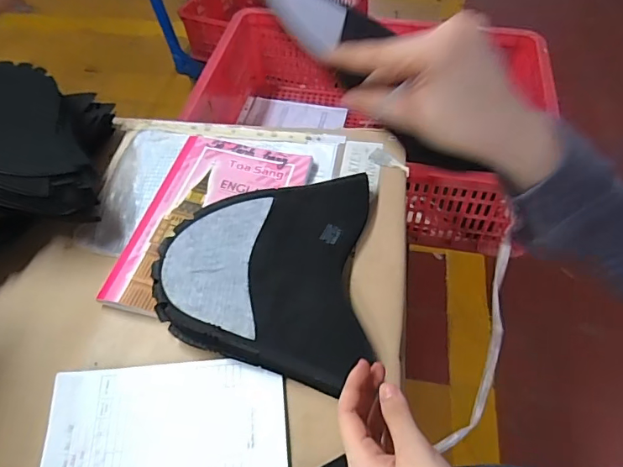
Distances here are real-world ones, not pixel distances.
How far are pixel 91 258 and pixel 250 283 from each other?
19.7 cm

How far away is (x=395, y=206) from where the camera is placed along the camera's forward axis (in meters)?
0.56

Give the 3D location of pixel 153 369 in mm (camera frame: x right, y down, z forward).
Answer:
(-149, 128, 448)

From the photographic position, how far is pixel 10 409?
44.4 centimetres

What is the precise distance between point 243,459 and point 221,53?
0.68 meters

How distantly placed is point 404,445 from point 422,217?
0.53 metres

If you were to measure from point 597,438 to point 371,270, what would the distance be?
1042 millimetres

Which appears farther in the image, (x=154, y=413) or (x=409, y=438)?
(x=154, y=413)

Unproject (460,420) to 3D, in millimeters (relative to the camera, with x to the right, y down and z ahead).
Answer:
(353, 443, 1125)

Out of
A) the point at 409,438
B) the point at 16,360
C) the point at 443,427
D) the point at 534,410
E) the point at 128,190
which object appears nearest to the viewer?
the point at 409,438

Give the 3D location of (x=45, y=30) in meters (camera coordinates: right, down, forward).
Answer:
(-1.088, -0.830, 1.942)

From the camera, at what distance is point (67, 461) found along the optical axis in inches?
15.84

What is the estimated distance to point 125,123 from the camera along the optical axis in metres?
0.66

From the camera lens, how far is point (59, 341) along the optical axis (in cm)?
47.3

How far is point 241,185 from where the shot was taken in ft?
1.88

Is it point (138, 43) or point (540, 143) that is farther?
point (138, 43)

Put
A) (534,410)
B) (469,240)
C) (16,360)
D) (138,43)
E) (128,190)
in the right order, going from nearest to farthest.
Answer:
1. (16,360)
2. (128,190)
3. (469,240)
4. (534,410)
5. (138,43)

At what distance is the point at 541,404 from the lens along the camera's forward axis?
1.24 metres

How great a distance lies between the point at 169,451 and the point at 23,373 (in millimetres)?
173

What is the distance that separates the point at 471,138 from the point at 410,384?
94.8 centimetres

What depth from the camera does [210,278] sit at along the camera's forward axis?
0.47 metres

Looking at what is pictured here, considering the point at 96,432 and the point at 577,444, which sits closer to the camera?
the point at 96,432

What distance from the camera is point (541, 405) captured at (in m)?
1.24
